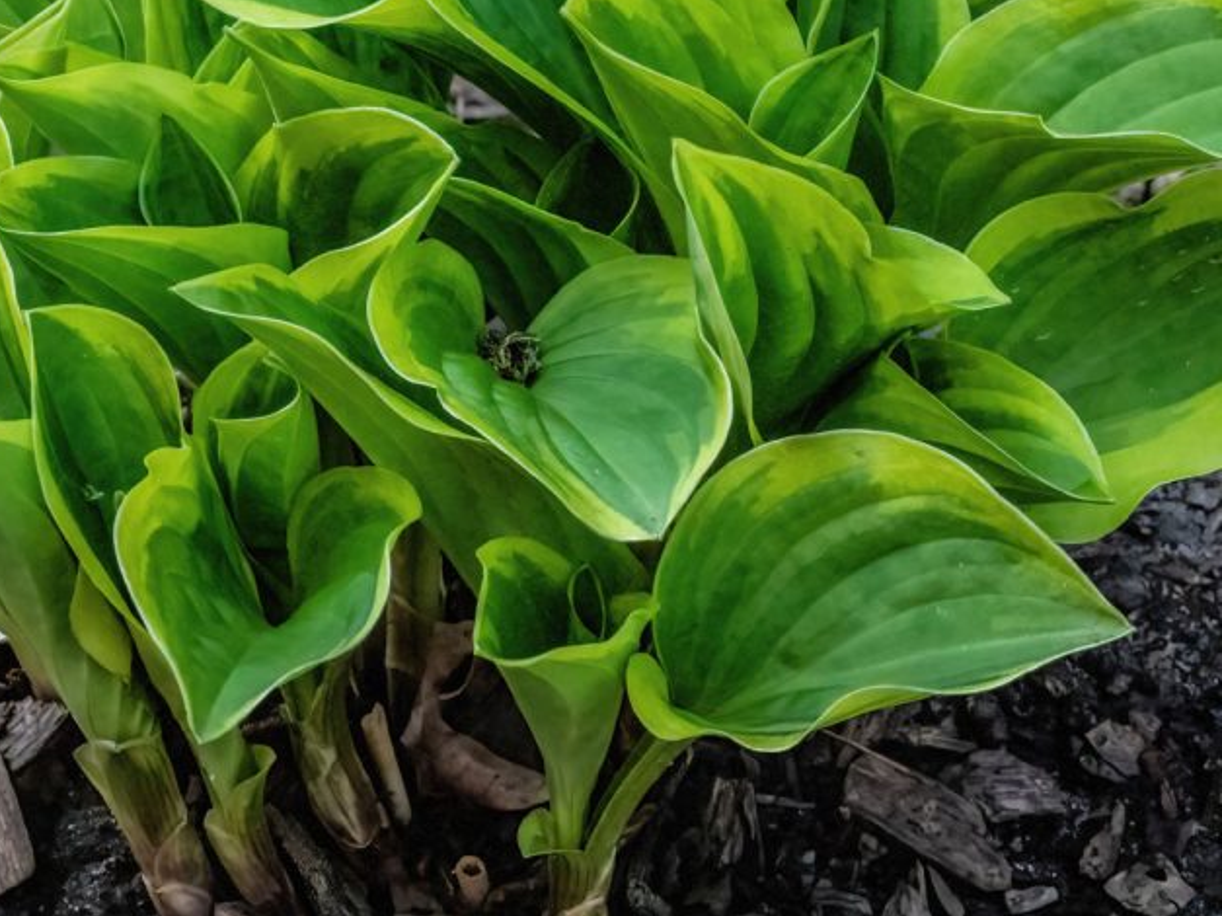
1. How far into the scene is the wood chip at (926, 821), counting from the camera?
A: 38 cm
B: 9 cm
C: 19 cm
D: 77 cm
D
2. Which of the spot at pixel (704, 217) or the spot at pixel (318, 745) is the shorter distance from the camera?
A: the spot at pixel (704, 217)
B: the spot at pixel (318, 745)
A
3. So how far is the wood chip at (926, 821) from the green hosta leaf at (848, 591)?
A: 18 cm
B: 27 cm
A
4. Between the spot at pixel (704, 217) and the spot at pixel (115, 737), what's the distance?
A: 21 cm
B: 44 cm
A
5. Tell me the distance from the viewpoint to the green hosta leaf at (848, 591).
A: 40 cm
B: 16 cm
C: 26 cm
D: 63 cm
D
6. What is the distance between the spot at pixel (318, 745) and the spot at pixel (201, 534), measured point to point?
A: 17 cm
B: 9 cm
B
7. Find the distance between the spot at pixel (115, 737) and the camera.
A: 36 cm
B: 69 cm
B
